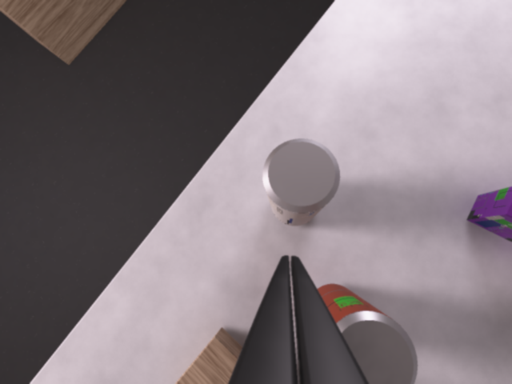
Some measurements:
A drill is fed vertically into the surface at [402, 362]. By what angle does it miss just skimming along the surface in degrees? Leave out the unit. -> 90
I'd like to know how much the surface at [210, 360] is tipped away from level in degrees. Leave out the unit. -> 0
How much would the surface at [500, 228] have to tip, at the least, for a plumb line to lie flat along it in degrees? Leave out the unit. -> 0
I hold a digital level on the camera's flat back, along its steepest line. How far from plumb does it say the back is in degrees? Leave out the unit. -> 78
